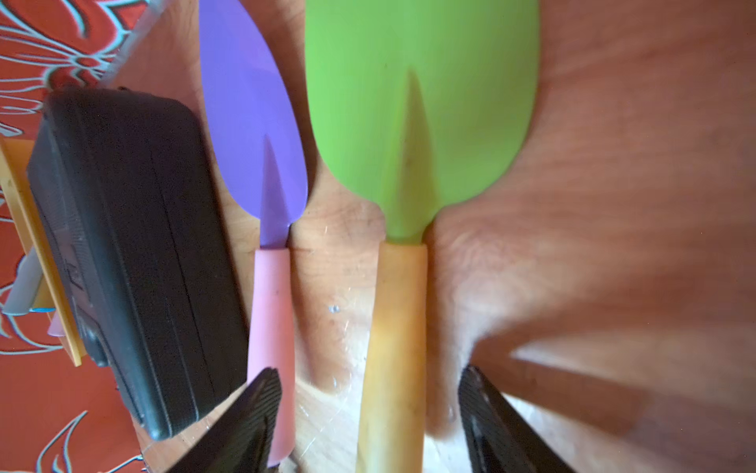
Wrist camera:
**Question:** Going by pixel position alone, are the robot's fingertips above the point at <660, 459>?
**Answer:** Yes.

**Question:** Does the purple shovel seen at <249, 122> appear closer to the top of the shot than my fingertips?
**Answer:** Yes.

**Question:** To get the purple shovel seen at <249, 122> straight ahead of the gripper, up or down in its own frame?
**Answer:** You'd move up.

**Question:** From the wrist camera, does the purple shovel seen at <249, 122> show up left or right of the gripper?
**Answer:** Confirmed: left.

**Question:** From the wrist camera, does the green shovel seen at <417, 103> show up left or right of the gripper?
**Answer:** Confirmed: right.

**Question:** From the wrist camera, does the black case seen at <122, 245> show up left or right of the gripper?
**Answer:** Confirmed: left.

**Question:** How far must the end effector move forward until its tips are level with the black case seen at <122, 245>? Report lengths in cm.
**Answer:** Close to 5.9 cm.

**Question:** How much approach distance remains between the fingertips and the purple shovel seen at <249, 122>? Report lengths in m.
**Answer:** 0.078 m from the fingertips.

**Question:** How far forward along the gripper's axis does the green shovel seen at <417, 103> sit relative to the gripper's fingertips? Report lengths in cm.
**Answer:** That'd be 3.2 cm.

